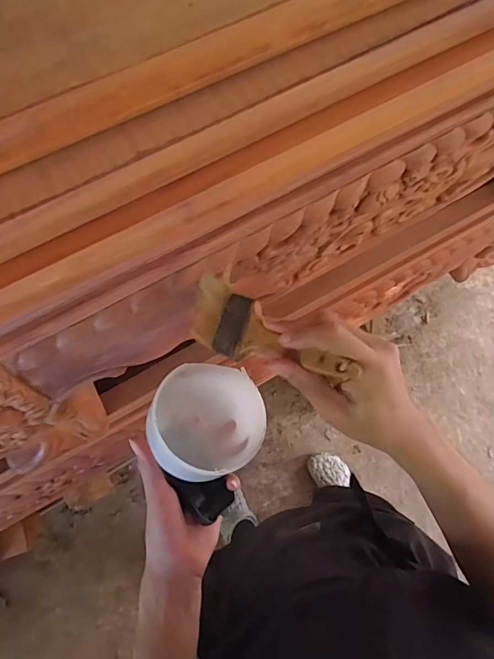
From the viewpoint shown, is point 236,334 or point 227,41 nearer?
point 227,41

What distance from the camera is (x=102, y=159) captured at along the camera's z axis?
0.941 ft

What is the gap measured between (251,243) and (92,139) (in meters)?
0.174

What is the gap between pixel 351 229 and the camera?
50.0 centimetres

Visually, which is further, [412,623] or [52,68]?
[412,623]

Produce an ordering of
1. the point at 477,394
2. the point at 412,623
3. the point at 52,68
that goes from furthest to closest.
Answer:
1. the point at 477,394
2. the point at 412,623
3. the point at 52,68

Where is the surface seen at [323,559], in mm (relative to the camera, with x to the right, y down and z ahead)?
(87, 263, 502)

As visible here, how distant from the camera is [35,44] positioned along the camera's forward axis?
0.268 m

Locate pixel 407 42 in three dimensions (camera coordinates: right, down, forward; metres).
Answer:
(0.117, -0.208, 0.320)

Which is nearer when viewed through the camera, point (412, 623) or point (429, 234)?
point (412, 623)

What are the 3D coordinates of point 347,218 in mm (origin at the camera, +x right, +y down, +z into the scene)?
(108, -119, 470)

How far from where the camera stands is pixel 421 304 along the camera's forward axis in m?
1.724

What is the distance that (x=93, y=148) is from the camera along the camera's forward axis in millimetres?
290

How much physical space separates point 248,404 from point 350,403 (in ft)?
0.495

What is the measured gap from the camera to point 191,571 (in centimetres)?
44.3

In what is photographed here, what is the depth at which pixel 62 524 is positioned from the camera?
1518 millimetres

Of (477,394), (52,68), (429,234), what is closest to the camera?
(52,68)

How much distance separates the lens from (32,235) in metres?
0.291

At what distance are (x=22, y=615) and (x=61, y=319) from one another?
151.2 centimetres

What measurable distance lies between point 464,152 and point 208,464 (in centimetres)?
44.4

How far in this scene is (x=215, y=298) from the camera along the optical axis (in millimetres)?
422

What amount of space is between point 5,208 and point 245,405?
0.301 metres

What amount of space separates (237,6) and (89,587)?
1.725m
